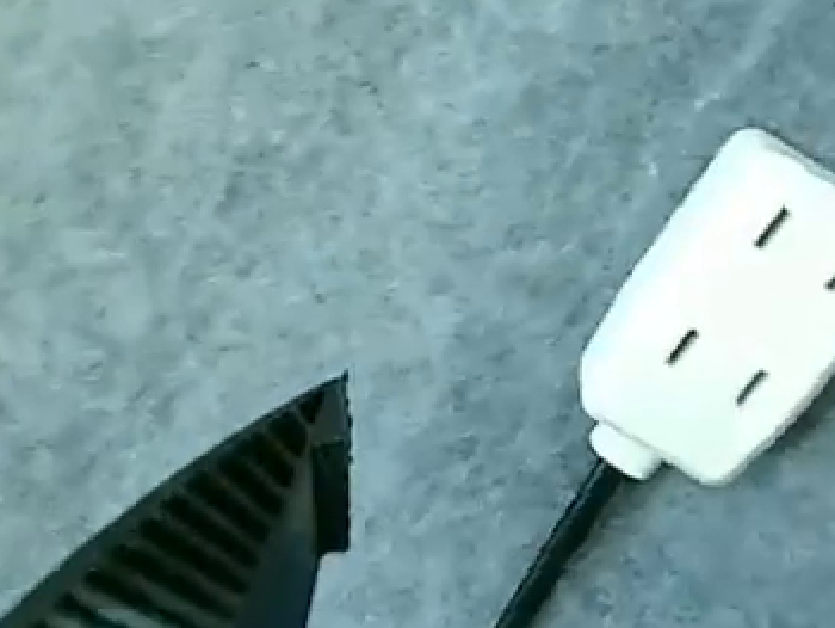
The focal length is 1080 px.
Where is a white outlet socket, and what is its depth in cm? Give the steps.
Pixel: (755, 304)
Opposite edges: (642, 256), (821, 390)
Size in pixels = sqrt((821 - 642)^2 + (390 - 256)^2) = 224 px
True size: about 3.2 cm
Distance from the camera = focal length * true size / size in pixels = 1080 * 3.2 / 224 = 15.4 cm
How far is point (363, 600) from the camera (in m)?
0.202
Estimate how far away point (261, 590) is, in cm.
10.0
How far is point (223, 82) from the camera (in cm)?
17.9
